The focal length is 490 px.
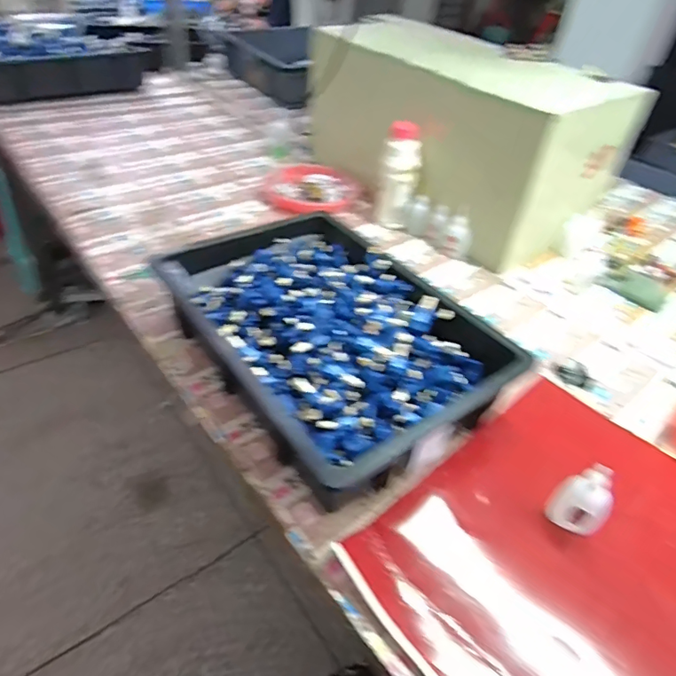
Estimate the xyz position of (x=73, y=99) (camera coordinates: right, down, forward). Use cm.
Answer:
(-74.3, -66.9, 138.9)

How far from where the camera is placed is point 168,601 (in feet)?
3.462

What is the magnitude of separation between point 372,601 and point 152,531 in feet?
2.935

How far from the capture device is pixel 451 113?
85.3 cm

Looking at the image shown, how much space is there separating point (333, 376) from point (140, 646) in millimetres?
827

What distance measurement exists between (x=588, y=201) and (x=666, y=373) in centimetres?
38.4

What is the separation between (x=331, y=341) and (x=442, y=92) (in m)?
0.527

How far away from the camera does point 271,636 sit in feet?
3.397

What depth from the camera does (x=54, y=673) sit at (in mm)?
962

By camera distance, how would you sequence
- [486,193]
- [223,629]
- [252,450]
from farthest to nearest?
[223,629] → [486,193] → [252,450]

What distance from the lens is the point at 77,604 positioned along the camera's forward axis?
1051mm

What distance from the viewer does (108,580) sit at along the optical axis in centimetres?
108.2

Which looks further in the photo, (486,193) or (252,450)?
(486,193)

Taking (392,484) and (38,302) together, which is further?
(38,302)

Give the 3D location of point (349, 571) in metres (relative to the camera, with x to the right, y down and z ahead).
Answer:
(0.010, 0.213, 0.450)

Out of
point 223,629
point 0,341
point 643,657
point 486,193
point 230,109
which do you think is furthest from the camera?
point 0,341

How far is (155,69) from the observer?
1.564 metres

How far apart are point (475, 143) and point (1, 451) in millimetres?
1405

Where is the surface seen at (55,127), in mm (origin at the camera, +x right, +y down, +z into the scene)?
(-719, -536, 1259)

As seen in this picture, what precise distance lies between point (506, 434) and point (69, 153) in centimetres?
111.7

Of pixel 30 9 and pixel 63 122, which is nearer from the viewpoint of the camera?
pixel 63 122

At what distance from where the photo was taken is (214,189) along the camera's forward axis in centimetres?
106.7

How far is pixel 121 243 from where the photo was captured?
0.872 m
